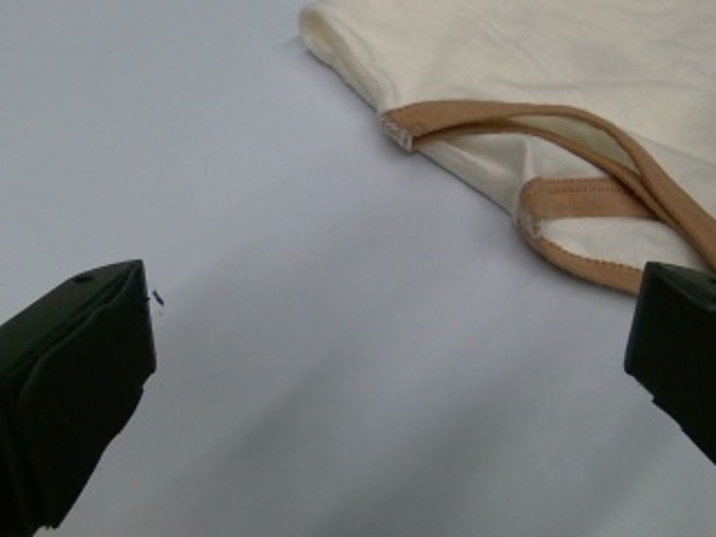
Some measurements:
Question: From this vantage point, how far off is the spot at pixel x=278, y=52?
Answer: approx. 186 millimetres

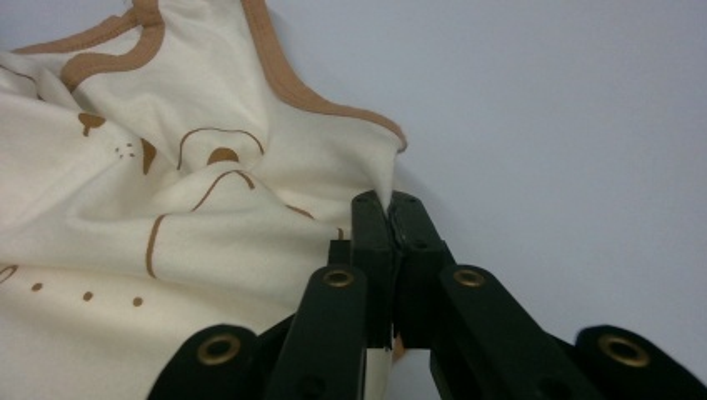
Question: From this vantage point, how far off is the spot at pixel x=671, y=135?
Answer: approx. 190 millimetres

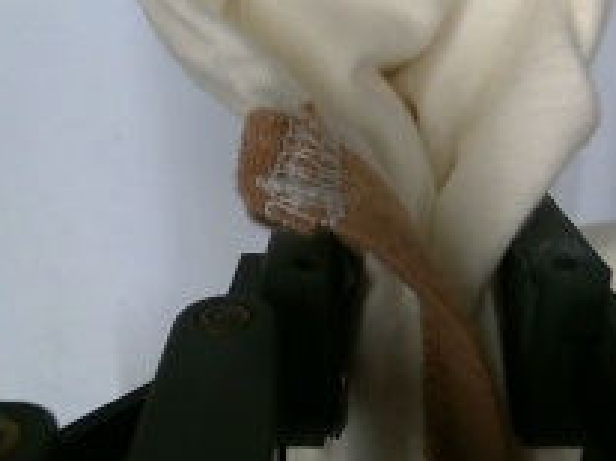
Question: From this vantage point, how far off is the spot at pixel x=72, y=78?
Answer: approx. 350 millimetres

